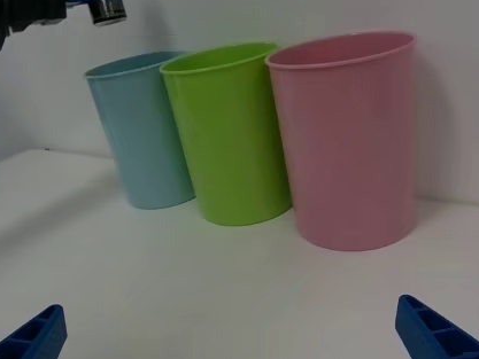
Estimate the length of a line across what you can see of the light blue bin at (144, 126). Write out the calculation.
Real size: about 24.3 cm
Edges: (134, 56), (146, 209)
Size in pixels = sqrt((146 - 134)^2 + (209 - 56)^2) = 153 px
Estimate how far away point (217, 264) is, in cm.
53.0
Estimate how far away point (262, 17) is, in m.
0.59
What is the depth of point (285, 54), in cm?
53.2
